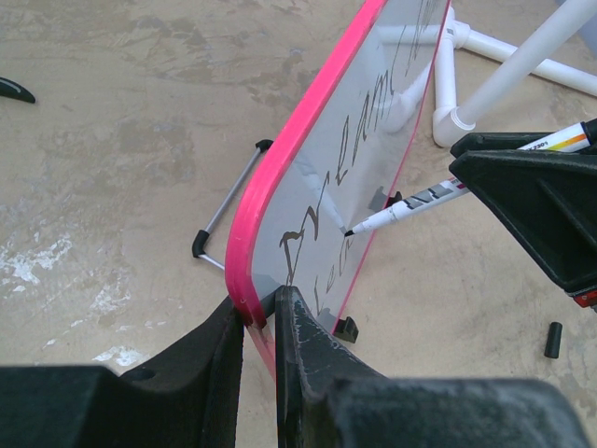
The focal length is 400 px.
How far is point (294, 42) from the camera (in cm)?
51.4
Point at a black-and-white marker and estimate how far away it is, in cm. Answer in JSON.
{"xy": [437, 195], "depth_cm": 21.5}
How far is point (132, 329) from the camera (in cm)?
33.7
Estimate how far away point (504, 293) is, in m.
0.44
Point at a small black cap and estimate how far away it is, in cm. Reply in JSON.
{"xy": [553, 341], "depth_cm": 42.7}
